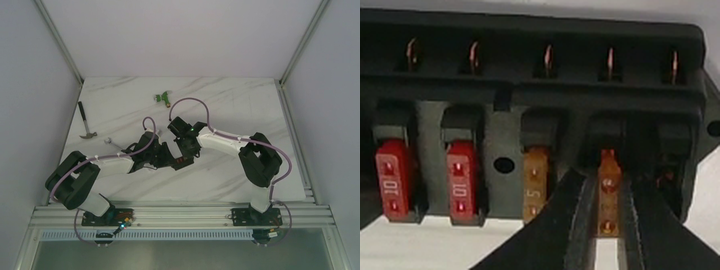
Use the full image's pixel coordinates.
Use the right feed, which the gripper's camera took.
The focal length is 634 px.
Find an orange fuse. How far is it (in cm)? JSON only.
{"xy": [608, 174], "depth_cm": 14.0}
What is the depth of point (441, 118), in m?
0.14
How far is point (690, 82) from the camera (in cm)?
15.3
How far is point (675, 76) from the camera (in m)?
0.15
